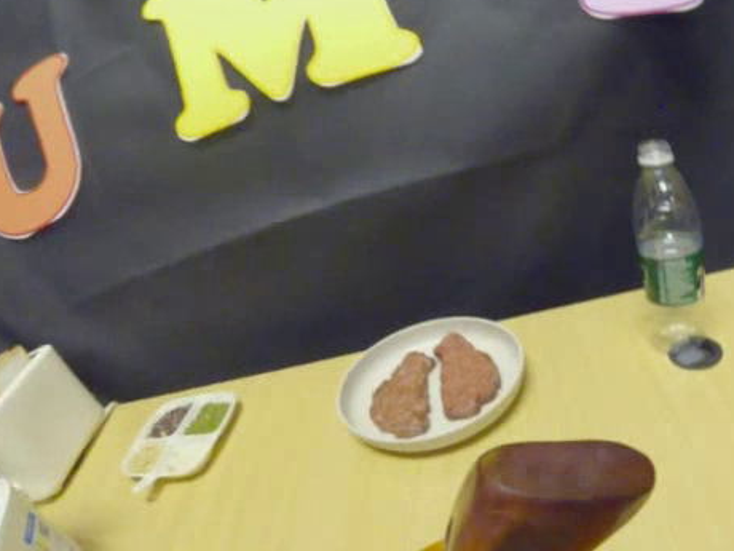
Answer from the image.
Which sits further from the lens, point (363, 283) or the plastic bottle at (670, 246)?
[1] point (363, 283) [2] the plastic bottle at (670, 246)

1

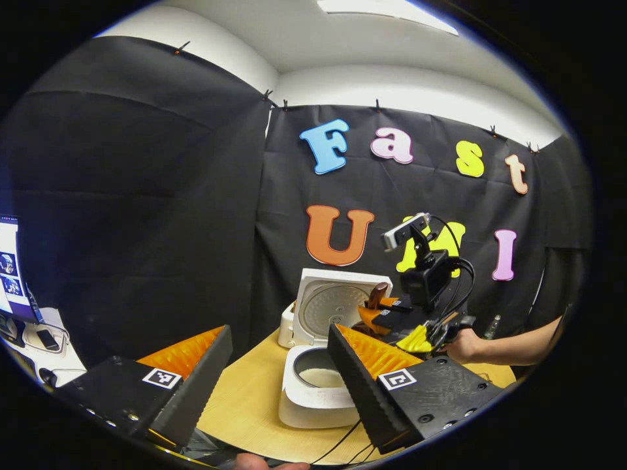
Which sits further from the lens, point (152, 172) or point (194, 213)?
[1] point (194, 213) [2] point (152, 172)

1

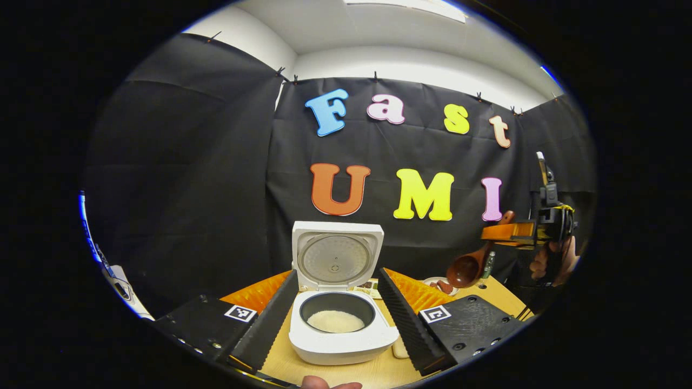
Which sits further from the lens, point (267, 191) or point (248, 186)?
[1] point (248, 186) [2] point (267, 191)

2

